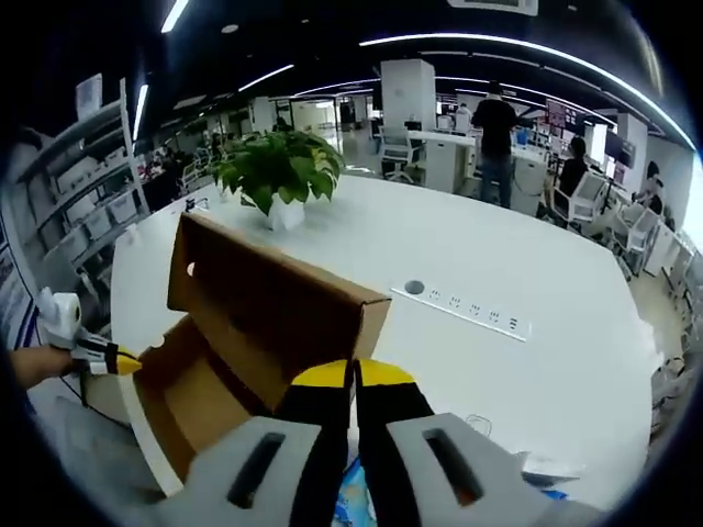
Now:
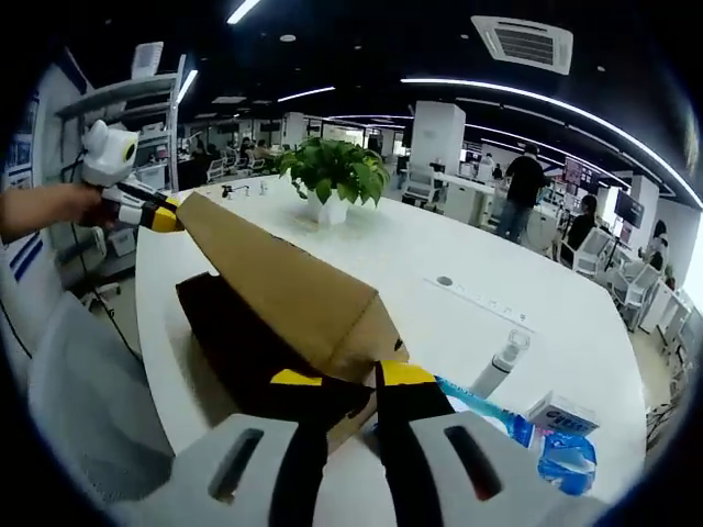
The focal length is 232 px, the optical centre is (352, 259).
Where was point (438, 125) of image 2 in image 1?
[407, 83]
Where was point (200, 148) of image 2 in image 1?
[170, 158]
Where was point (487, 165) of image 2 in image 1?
[464, 115]
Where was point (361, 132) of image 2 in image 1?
[332, 102]
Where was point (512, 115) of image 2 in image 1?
[483, 62]
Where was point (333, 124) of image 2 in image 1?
[301, 100]
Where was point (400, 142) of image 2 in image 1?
[371, 105]
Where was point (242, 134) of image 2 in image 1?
[211, 130]
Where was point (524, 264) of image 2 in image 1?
[515, 236]
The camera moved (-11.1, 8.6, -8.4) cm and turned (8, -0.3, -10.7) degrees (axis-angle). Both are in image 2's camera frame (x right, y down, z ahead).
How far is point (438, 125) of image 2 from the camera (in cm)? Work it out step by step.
Same point in image 1: (407, 83)
Lens distortion: too large to triangulate
Depth: about 452.6 cm
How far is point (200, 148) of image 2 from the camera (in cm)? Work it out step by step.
Same point in image 1: (170, 158)
Lens distortion: too large to triangulate
Depth: about 451.5 cm
